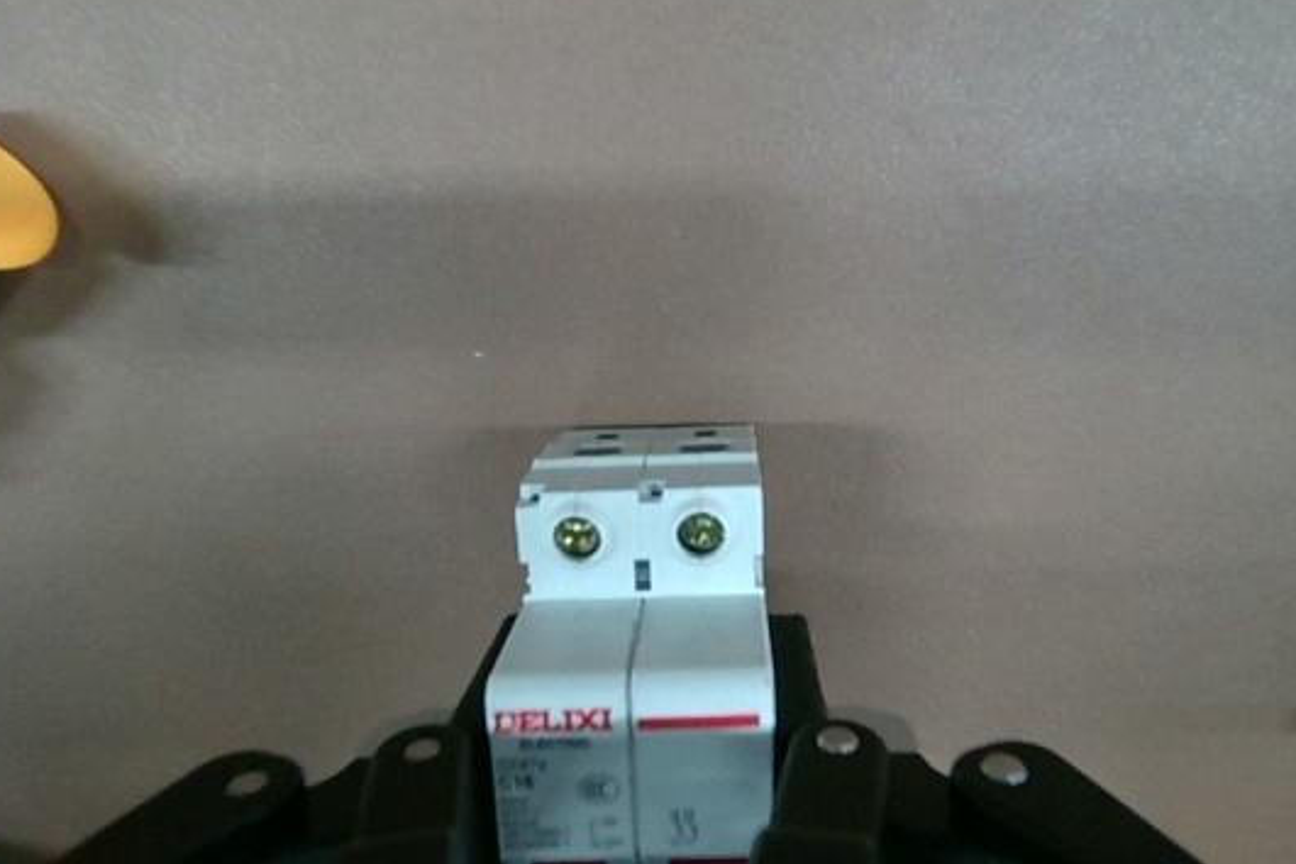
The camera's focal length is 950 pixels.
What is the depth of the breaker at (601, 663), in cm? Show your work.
Real span ≈ 3.6 cm
Opposite edges: (496, 663), (770, 663)
Span in the image = 770 - 496 = 274 px
Depth = focal length × real span / span in the image = 950 × 3.6 / 274 = 12.5 cm
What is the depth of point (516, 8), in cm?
16.0
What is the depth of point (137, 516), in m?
0.18
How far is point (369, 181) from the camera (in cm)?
16.5
